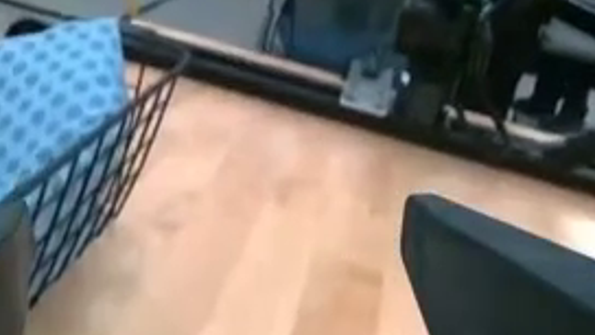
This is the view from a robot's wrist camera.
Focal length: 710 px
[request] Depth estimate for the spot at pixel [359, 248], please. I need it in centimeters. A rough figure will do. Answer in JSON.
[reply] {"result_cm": 55}
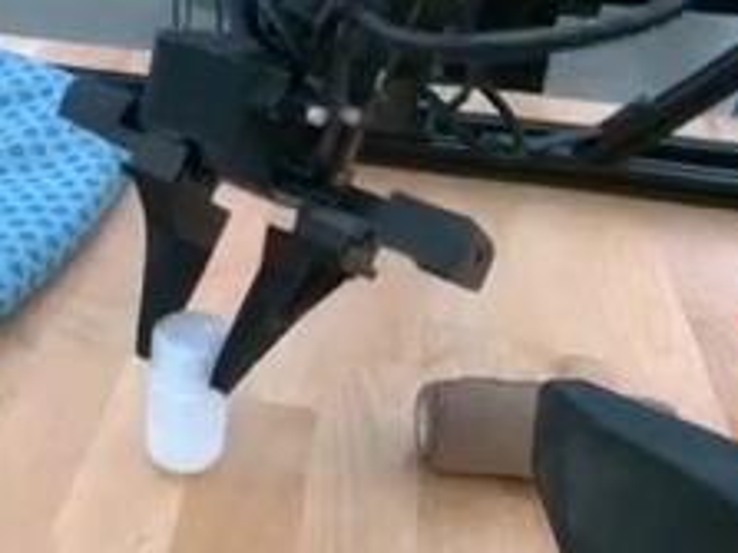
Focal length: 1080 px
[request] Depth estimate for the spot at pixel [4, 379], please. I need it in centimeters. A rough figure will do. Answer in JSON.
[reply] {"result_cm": 49}
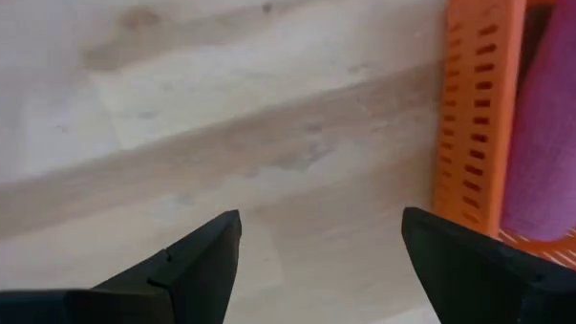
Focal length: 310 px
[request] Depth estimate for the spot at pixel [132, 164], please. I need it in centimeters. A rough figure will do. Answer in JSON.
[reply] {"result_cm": 16}
